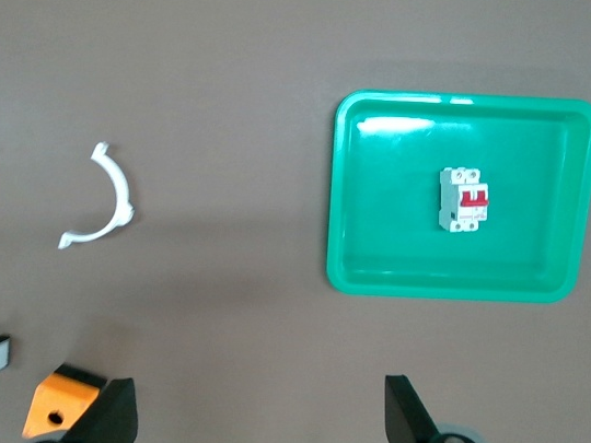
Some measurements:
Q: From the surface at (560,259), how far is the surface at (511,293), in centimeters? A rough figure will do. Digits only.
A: 8
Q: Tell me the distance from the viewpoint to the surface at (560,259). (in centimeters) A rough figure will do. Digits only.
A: 57
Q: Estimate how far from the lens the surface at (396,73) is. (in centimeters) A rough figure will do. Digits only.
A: 54
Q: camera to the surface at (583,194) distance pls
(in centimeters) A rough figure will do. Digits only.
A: 54
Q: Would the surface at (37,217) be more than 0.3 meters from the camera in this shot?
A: yep
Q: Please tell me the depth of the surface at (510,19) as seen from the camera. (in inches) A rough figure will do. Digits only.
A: 21
